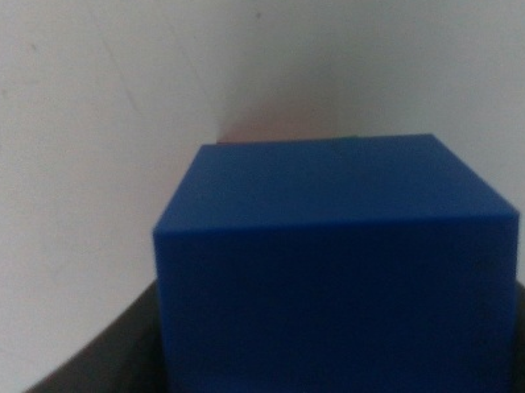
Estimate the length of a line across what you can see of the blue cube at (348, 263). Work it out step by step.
True span: about 6.0 cm
Edges: (157, 263), (515, 263)
Span in the image = 515 - 157 = 358 px
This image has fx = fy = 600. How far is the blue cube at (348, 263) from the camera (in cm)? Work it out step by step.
Distance = focal length * true span / span in the image = 600 * 6.0 / 358 = 10.1 cm
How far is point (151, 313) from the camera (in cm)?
10.0
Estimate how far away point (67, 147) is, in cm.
21.8
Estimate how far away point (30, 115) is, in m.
0.214
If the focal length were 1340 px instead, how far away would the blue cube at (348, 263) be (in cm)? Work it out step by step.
Distance = focal length * true span / span in the image = 1340 * 6.0 / 358 = 22.5 cm
